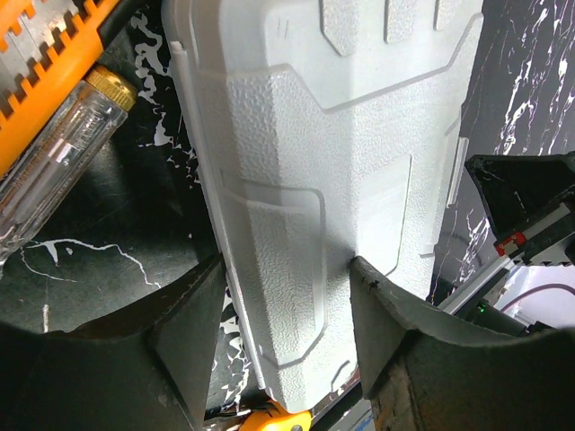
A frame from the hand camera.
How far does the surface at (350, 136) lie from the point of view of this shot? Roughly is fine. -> Maybe 4in.
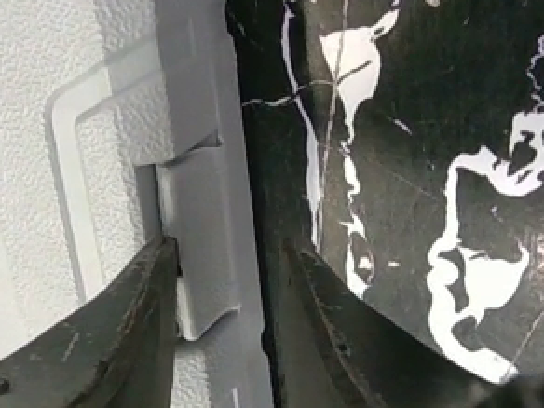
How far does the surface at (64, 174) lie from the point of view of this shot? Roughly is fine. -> Maybe 6in.
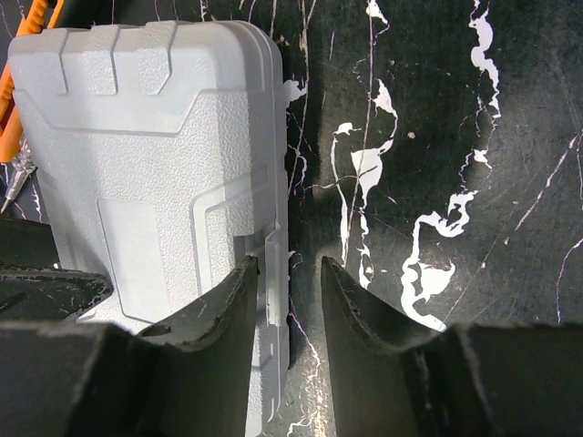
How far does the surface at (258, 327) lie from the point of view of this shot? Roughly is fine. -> Maybe 6in.
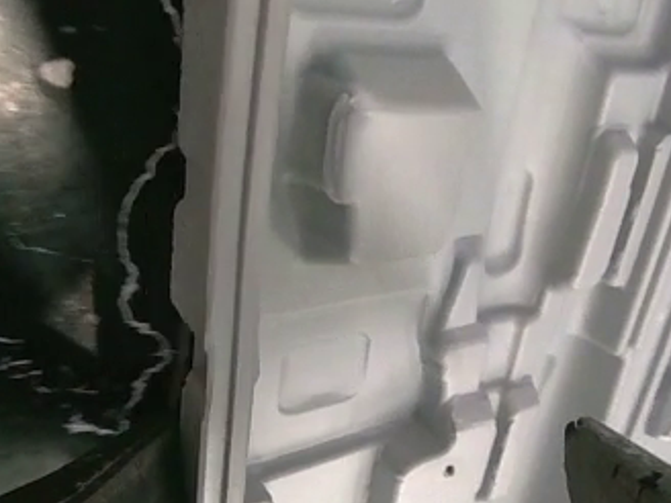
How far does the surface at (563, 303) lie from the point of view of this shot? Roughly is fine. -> Maybe 7in.
